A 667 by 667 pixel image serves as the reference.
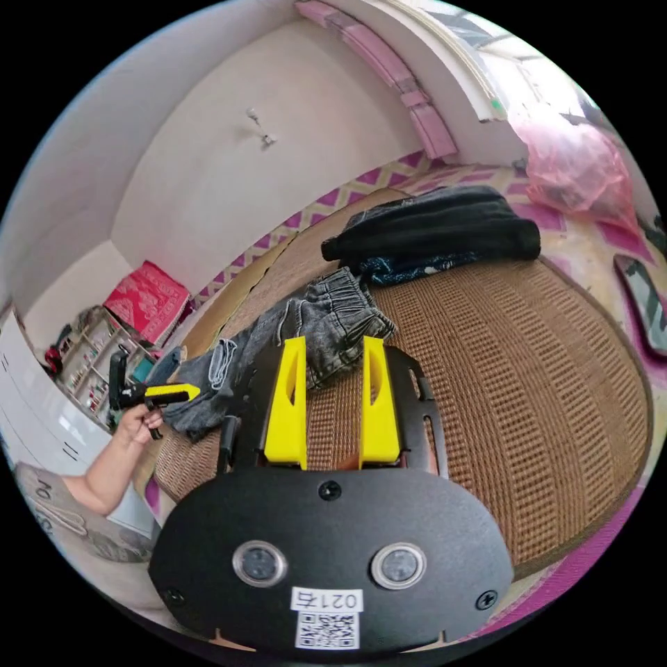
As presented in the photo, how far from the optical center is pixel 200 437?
575mm

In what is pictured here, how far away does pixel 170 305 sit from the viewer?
332.2 cm

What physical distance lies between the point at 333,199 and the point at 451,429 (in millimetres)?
2897

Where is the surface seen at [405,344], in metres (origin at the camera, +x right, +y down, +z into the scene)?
(0.154, 0.008, 0.410)

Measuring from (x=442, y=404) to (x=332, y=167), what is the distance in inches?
114.73

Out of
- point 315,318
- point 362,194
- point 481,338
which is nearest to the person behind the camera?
point 481,338

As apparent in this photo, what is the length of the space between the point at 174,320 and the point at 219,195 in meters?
2.681

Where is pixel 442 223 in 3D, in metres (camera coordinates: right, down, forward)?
(0.294, -0.318, 0.429)

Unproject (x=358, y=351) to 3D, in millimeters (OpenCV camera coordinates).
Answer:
(49, 22, 406)

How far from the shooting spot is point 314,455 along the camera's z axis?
336mm

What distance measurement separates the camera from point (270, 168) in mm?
2004

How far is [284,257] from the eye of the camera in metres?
1.717

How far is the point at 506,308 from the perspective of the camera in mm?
315

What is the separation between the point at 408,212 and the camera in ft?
1.551

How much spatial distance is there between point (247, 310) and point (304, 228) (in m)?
2.039

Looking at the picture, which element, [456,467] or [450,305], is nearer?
[456,467]

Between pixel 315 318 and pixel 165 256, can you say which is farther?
pixel 165 256

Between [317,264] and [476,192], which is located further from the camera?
[317,264]

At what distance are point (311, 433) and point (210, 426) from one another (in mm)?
402

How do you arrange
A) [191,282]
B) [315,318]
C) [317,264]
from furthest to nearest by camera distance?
[191,282], [317,264], [315,318]

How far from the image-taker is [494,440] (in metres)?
0.204

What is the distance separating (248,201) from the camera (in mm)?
2361

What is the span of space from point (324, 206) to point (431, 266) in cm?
251.8
